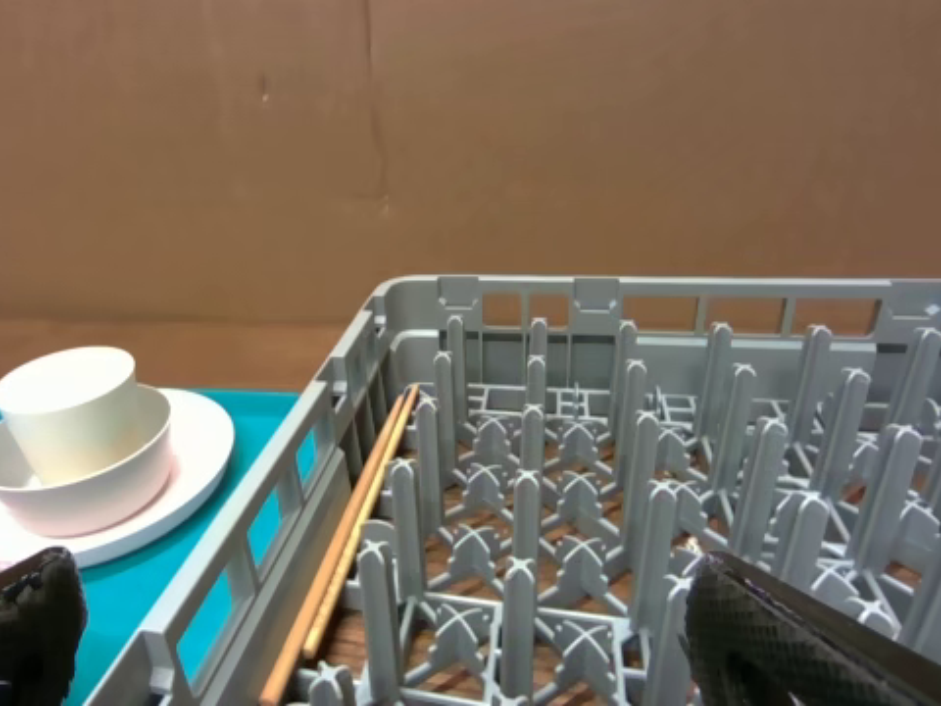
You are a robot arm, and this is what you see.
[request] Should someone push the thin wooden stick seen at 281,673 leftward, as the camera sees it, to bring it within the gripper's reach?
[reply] no
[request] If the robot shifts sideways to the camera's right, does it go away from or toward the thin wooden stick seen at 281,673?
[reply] away from
